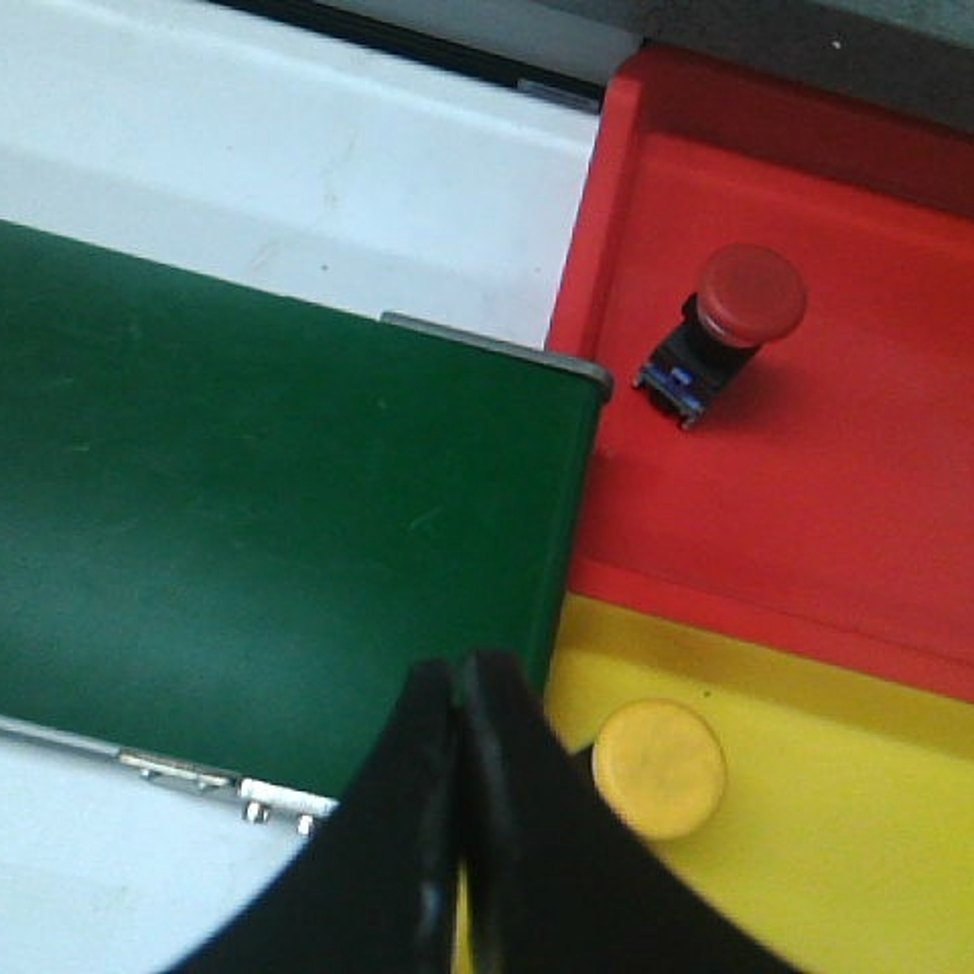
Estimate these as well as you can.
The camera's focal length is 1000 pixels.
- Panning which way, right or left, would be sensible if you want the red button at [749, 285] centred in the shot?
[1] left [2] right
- 2
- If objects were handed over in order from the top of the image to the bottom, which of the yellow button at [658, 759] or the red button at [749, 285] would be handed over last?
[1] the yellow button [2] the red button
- 1
